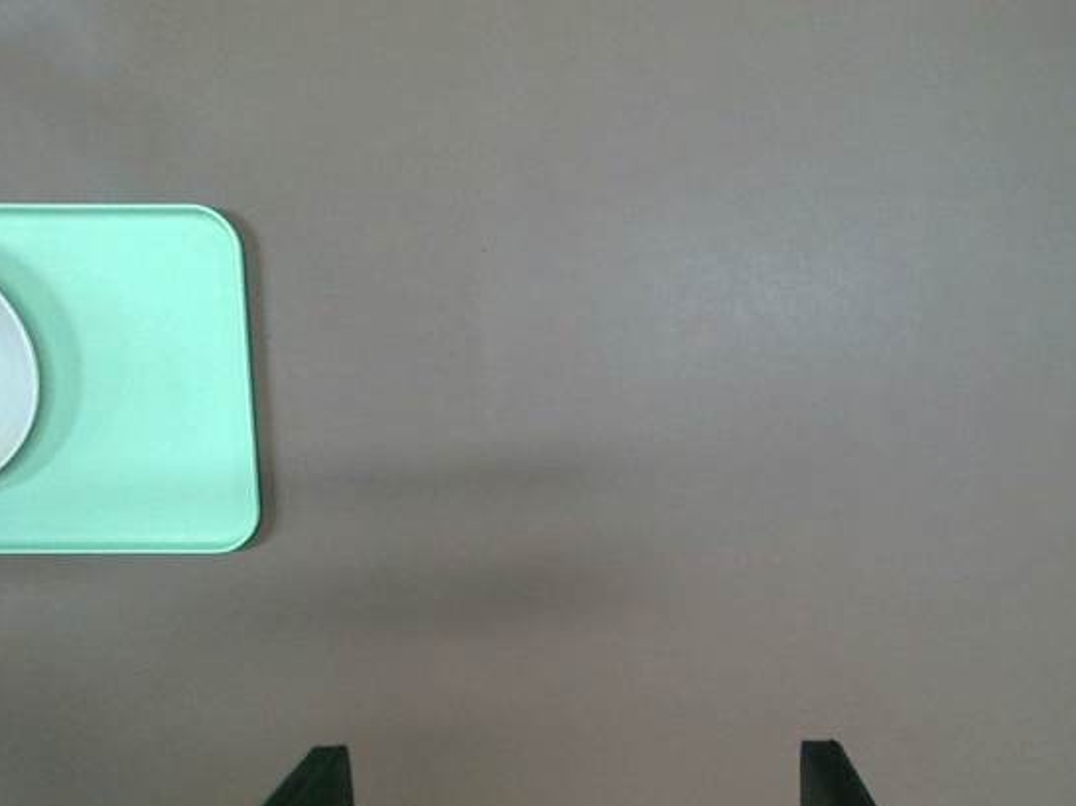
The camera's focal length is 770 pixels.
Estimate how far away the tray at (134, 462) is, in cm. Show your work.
Physical size ~ 26.6 cm
Edge pixels: (126, 205), (126, 550)
Apparent size = 550 - 205 = 345 px
Depth = focal length * physical size / apparent size = 770 * 26.6 / 345 = 59.4 cm
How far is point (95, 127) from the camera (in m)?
0.56
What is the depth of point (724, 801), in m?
0.64
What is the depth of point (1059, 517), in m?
0.60
